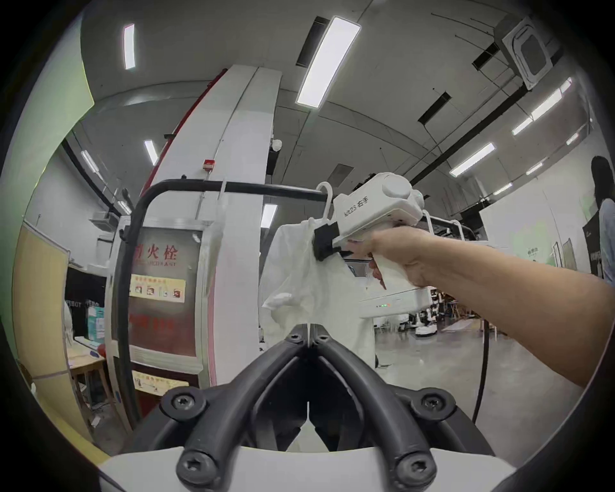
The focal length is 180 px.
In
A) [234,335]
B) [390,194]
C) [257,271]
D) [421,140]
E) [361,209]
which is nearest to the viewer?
[390,194]

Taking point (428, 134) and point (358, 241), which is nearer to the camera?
point (358, 241)

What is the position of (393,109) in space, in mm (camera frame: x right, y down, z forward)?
(1450, -2327, 2291)

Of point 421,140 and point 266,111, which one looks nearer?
point 266,111

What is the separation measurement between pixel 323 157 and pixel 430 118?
7.489 feet

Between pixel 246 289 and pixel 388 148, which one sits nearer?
pixel 246 289

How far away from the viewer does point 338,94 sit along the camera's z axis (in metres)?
2.215

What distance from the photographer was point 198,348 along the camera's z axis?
70.6 cm

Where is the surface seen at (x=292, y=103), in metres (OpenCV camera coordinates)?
(-0.245, -2.344, 2.369)

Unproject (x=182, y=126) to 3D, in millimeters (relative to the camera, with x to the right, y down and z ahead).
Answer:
(-1279, -1236, 1299)

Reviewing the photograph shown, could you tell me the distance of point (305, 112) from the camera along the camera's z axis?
8.285 feet

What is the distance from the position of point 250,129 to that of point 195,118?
2.190 feet

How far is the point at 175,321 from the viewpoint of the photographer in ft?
2.304

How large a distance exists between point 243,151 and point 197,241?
1.028m

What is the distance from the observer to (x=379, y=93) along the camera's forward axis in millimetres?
2066

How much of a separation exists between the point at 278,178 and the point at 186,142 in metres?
2.944

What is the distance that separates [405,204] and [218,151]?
1.686 m

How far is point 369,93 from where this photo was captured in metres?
2.108

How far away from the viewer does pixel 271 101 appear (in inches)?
74.06

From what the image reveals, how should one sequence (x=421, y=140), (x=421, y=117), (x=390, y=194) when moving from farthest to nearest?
(x=421, y=140), (x=421, y=117), (x=390, y=194)

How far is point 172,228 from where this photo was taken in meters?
0.837

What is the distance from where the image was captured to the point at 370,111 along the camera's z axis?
2.417 meters

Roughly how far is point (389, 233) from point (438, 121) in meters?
3.776
